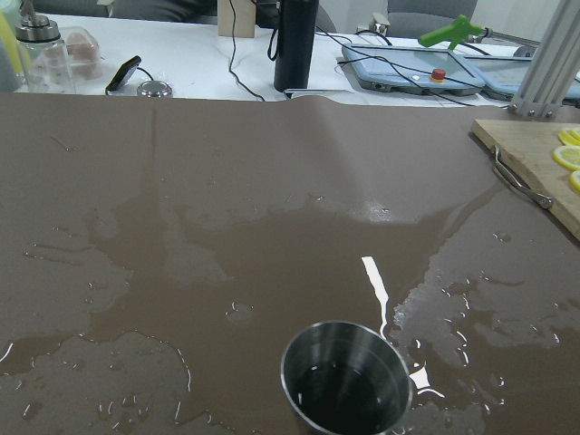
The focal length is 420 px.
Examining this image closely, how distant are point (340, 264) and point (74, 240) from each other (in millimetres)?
220

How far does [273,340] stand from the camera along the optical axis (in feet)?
0.966

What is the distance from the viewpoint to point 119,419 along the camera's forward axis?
0.792ft

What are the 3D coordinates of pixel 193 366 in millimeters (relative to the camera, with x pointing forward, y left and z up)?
(272, 63, -95)

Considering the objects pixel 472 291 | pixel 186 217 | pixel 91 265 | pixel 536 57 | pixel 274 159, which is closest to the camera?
pixel 91 265

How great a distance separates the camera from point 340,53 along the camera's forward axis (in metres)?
1.091

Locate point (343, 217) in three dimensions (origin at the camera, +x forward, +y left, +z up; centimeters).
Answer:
(40.8, -5.1, 0.2)

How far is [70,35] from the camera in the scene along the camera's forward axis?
802 mm

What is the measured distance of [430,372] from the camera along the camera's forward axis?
28.9 cm

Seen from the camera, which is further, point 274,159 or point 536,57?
point 536,57

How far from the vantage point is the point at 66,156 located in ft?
1.419

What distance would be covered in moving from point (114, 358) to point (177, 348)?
39 millimetres

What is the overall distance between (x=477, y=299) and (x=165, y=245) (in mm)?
262

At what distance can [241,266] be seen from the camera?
343 mm

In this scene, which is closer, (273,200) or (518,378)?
(518,378)

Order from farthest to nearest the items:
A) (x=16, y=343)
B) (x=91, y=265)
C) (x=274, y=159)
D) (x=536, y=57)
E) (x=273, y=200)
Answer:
(x=536, y=57) → (x=274, y=159) → (x=273, y=200) → (x=91, y=265) → (x=16, y=343)

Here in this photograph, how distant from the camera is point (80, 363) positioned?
0.868 feet

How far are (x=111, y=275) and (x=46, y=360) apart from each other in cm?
7.5

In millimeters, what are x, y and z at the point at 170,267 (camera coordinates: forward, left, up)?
(334, 95, -38)

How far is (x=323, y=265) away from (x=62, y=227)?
0.222m

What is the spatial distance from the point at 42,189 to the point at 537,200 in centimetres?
50.7

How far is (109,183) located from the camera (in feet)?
1.335

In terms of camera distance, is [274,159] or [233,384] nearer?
[233,384]
